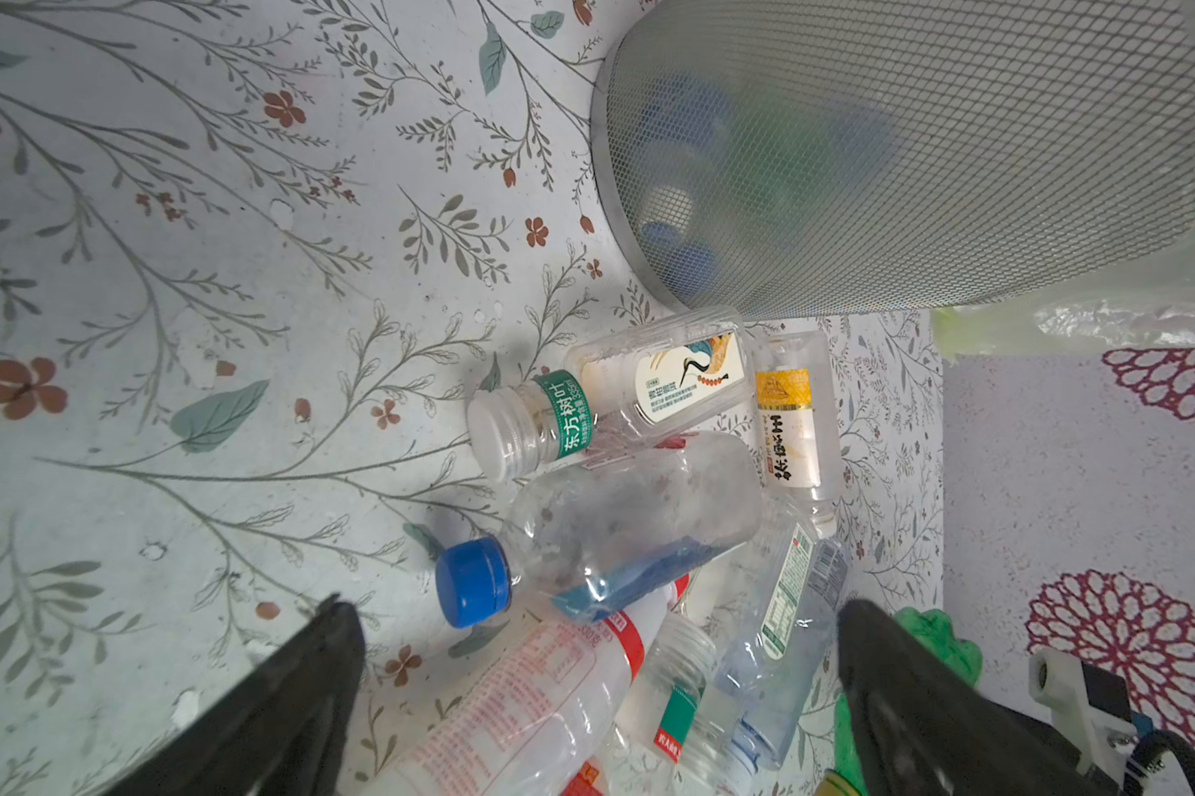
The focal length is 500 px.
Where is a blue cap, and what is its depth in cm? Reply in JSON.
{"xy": [471, 569], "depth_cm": 20.7}
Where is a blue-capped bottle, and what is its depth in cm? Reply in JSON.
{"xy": [616, 525], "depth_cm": 23.1}
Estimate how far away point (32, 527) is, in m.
0.155
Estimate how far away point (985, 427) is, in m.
0.744
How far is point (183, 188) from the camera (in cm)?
18.7
